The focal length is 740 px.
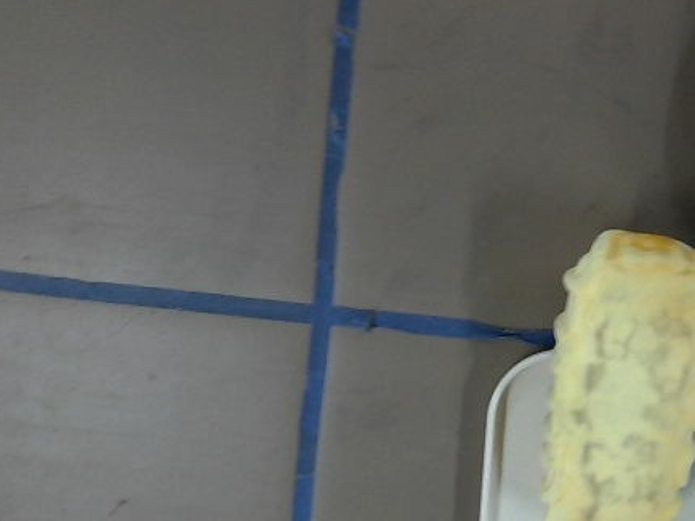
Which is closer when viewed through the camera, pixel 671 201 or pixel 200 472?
pixel 671 201

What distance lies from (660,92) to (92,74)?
10.38 inches

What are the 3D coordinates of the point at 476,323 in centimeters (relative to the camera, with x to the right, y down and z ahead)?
(6.3, 3.0, 35.8)

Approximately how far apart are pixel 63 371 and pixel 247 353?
9.3 centimetres

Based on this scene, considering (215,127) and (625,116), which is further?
(215,127)

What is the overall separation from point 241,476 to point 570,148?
23.1 centimetres

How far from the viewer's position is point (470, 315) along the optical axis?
0.358m

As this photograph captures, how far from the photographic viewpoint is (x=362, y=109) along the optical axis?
0.350 metres

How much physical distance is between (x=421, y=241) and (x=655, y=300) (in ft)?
0.368

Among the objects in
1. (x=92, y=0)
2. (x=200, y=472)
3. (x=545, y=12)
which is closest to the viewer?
(x=545, y=12)

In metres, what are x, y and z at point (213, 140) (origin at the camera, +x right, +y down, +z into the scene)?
(-0.062, -0.056, 0.360)

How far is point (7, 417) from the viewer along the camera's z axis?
1.289ft

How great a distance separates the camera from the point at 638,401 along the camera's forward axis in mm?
303

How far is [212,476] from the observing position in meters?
0.385

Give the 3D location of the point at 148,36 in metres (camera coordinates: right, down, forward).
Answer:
(-0.091, -0.103, 0.356)

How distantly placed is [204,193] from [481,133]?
0.441 ft

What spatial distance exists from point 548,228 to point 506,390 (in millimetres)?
82

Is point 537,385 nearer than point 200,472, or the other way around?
point 537,385

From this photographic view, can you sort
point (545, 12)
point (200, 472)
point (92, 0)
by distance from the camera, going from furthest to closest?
point (200, 472) → point (92, 0) → point (545, 12)

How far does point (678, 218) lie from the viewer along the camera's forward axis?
34.0cm

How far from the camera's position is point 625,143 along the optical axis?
338 millimetres

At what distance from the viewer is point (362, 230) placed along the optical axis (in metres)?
0.358

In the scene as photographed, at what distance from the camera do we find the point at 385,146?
351 mm
